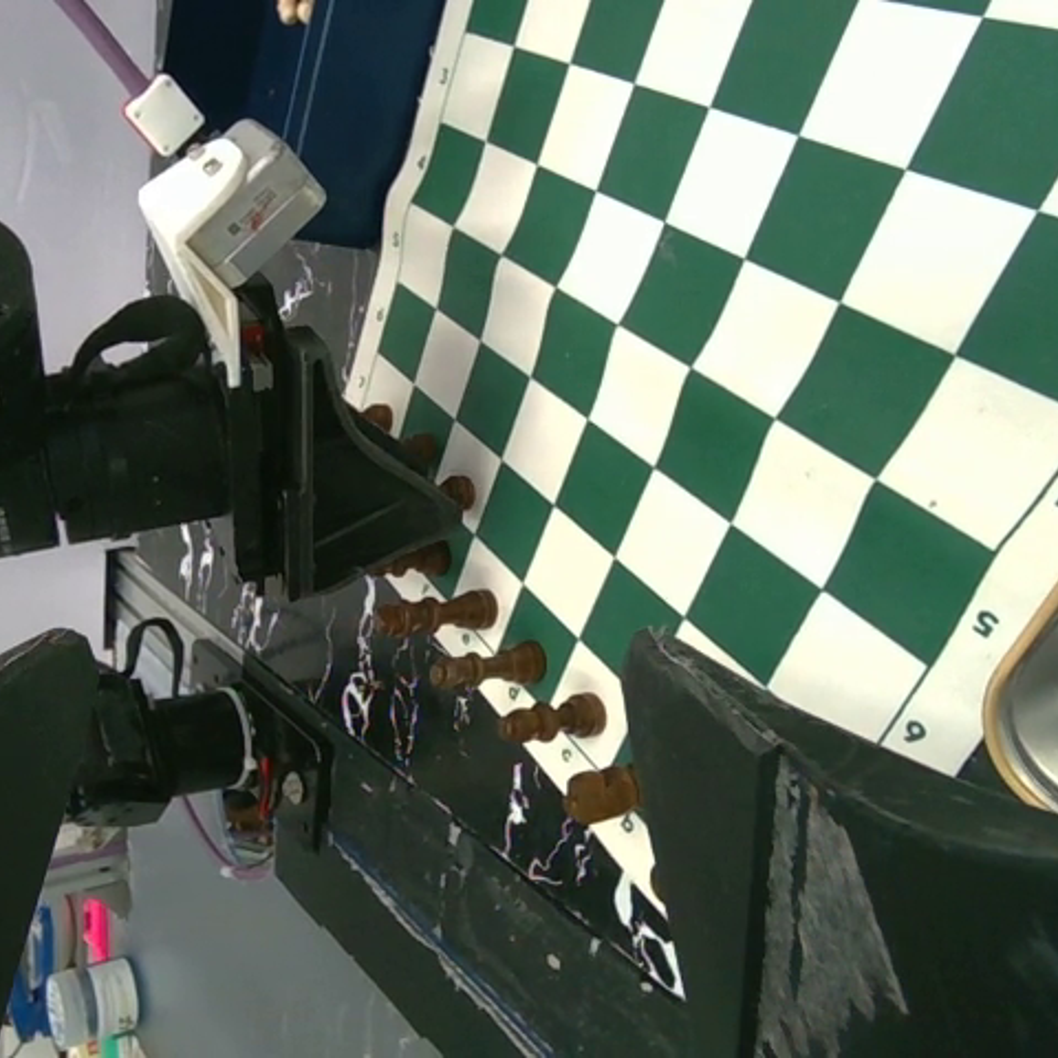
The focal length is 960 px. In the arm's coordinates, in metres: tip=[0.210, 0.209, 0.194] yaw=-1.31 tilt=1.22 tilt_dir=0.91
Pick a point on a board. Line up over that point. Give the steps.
Board: at (878, 265)
Going straight down, the gripper lands at: (959, 596)
Gap right in the picture ≈ -0.022 m
Gap up in the picture ≈ 0.089 m
Picture right, in the arm's axes = (cos(yaw), sin(yaw)) = (cos(-1.31), sin(-1.31)) = (0.258, -0.966)
Picture up, in the arm's axes = (-sin(yaw), cos(yaw)) = (0.966, 0.258)
Move = gap right × picture right + gap up × picture up = -0.022 × (0.258, -0.966) + 0.089 × (0.966, 0.258) = (0.080, 0.044) m
New position = tip + move = (0.210, 0.209) + (0.080, 0.044) = (0.290, 0.253) m
Length of the move = √(0.080² + 0.044²) = 0.091 m
Lined up before moving (within 0.02 m)? 0.091 ≥ 0.02, so no
